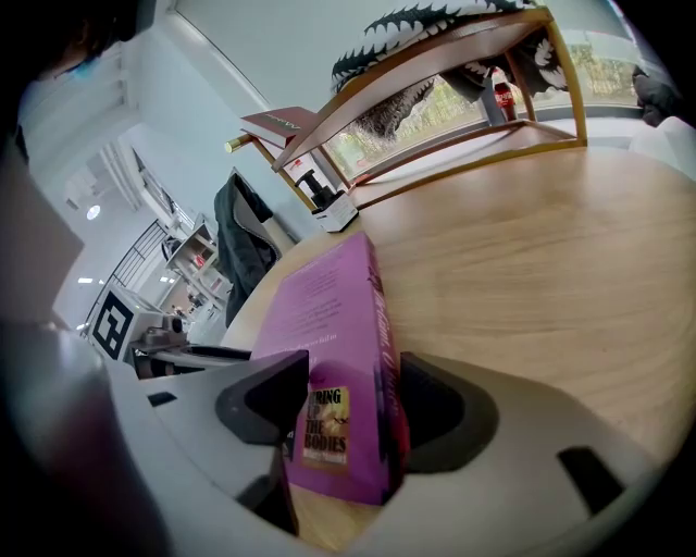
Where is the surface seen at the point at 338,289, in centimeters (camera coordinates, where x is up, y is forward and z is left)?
(-1.4, 13.3, 1.2)

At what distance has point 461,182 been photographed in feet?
0.693

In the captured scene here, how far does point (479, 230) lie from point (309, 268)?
0.600 feet

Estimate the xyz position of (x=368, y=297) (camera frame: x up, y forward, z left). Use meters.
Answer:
(-0.018, 0.116, -0.010)

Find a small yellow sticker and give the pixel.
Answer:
(324,428)

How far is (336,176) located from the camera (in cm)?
90.8

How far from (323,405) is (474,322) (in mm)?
108

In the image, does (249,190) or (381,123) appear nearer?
(381,123)

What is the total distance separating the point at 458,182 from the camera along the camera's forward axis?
216 mm

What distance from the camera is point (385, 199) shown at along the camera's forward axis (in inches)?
13.05

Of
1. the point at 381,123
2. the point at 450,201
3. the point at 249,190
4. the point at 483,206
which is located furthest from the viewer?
the point at 249,190

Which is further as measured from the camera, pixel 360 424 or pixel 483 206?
pixel 483 206

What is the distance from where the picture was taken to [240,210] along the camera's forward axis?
0.548 metres

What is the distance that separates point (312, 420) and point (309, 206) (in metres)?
0.502

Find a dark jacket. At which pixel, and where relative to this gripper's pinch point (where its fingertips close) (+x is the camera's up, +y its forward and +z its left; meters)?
(234, 219), offset (0.251, 0.410, 0.435)

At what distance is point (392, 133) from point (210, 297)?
238.2cm

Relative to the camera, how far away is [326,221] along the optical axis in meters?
0.338

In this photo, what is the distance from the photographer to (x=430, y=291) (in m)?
0.128

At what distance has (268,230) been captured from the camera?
88.7cm
